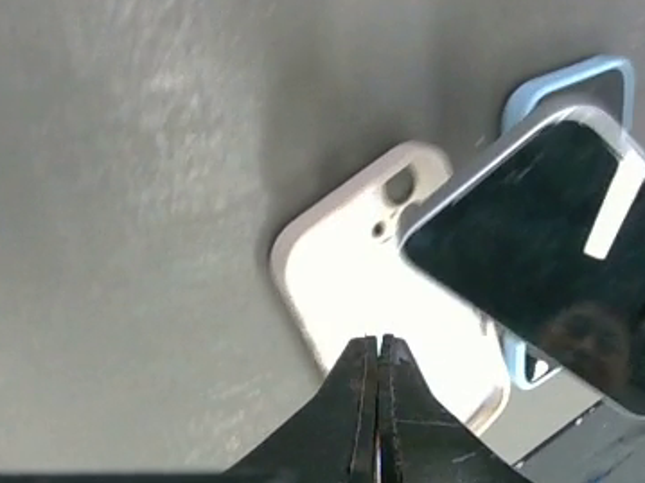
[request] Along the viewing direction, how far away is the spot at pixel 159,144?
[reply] 20.1 centimetres
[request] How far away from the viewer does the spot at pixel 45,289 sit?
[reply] 19.5 centimetres
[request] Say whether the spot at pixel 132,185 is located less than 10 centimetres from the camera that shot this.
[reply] no
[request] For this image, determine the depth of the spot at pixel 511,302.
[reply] 22.7 centimetres
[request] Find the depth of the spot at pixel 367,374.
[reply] 11.8 centimetres
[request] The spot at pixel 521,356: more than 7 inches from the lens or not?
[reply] yes
